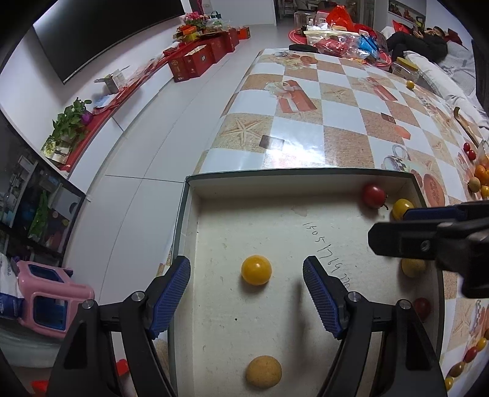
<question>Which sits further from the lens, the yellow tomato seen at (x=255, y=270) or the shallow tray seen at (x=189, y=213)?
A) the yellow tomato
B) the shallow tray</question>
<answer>B</answer>
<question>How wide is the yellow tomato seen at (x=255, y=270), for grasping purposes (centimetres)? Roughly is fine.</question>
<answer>2 centimetres</answer>
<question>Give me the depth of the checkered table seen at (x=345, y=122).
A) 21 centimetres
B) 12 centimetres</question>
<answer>A</answer>
